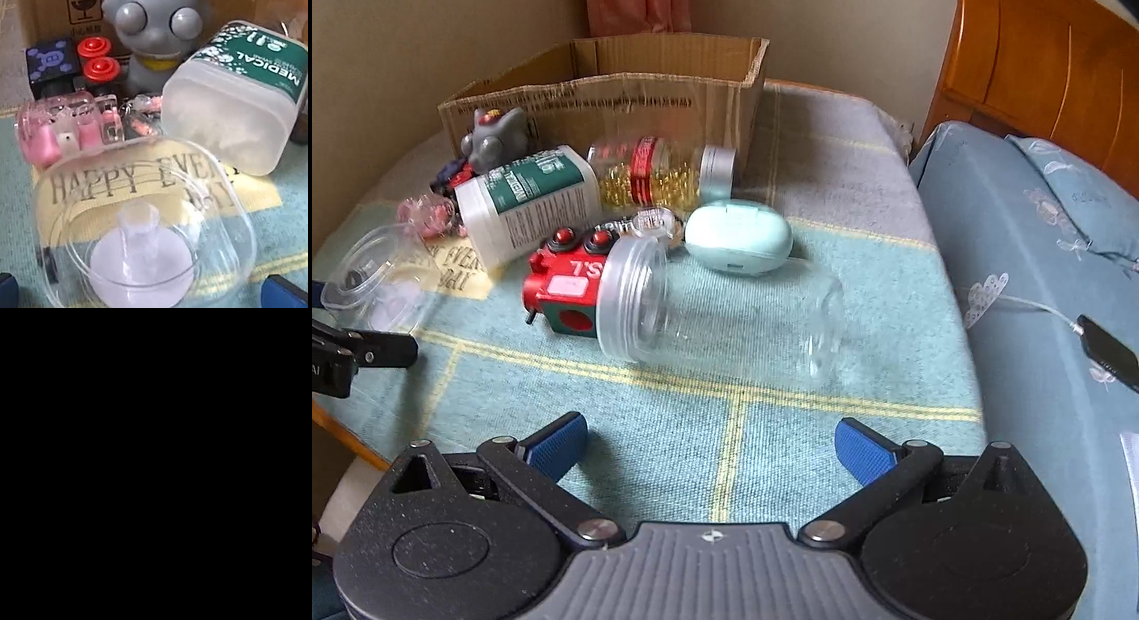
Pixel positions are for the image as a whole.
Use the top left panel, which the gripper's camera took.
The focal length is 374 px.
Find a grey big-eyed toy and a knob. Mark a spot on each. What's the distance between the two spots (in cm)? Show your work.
Grey big-eyed toy: pixel (160, 34), depth ≈ 17.7 cm
Knob: pixel (140, 254), depth ≈ 16.0 cm
Offset across the image ≈ 10.7 cm
Depth offset = 17.7 - 16.0 = 1.7 cm
Distance = √(offset across the image² + depth offset²) = √(10.7² + 1.7²) = 10.8 cm
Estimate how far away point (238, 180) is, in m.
0.186
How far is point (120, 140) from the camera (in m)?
0.185
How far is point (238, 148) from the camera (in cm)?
17.7
